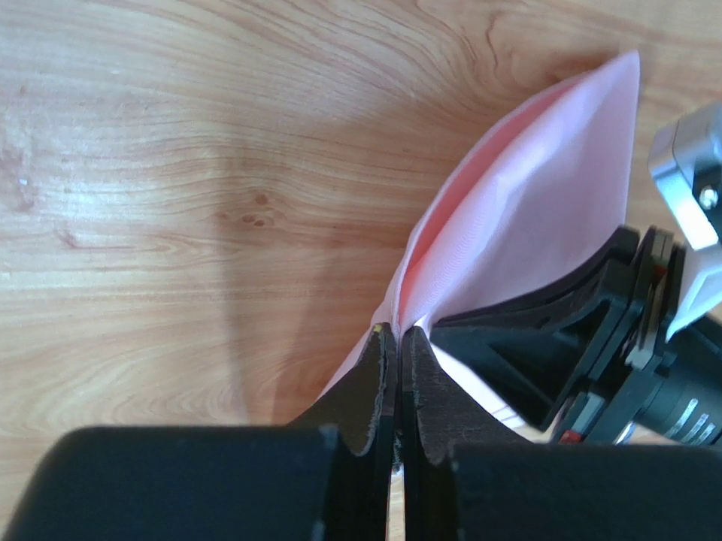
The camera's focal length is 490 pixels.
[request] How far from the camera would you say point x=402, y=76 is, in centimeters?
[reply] 21.9 centimeters
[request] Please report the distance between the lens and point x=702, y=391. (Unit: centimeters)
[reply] 18.2 centimeters
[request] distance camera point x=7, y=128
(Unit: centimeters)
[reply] 18.5 centimeters
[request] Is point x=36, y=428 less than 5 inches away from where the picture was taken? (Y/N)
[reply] N
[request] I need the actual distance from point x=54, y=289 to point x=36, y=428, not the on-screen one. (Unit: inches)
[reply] 3.0 inches
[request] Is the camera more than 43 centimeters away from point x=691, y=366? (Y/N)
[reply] N
